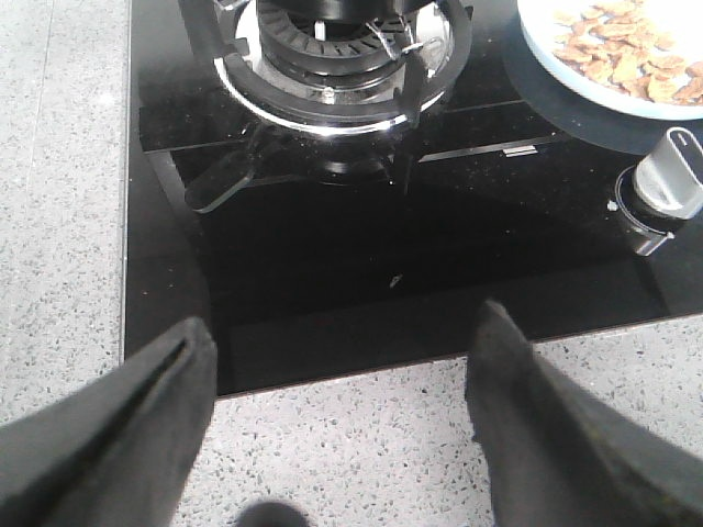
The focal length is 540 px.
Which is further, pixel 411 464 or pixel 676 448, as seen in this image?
pixel 411 464

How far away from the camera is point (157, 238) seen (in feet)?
1.031

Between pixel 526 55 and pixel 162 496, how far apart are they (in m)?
0.386

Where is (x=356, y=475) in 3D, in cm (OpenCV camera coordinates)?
(0.2, 11.1, 25.3)

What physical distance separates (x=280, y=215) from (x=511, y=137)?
0.160 metres

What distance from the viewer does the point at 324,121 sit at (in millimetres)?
345

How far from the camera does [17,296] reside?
0.298 m

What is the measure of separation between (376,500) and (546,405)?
0.621 ft

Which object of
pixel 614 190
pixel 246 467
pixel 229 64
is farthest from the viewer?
pixel 229 64

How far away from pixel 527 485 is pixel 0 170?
36.5 centimetres

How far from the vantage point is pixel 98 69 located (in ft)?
1.271

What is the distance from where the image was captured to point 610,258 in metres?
0.309

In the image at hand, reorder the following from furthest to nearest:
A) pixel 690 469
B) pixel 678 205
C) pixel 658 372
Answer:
pixel 678 205 → pixel 658 372 → pixel 690 469

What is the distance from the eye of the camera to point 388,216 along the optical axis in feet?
1.057

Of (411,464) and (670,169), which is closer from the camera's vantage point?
(411,464)

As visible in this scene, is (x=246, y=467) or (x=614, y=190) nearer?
(x=246, y=467)

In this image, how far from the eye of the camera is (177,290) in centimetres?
29.8

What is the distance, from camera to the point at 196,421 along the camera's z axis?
10.2cm

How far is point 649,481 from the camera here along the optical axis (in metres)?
0.064

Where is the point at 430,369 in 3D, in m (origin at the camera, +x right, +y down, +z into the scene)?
(0.040, 0.067, 0.280)

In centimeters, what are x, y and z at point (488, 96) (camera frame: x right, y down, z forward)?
(9.4, -9.9, 37.4)

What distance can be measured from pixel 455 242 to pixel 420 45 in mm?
114

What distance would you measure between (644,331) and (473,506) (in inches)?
5.13
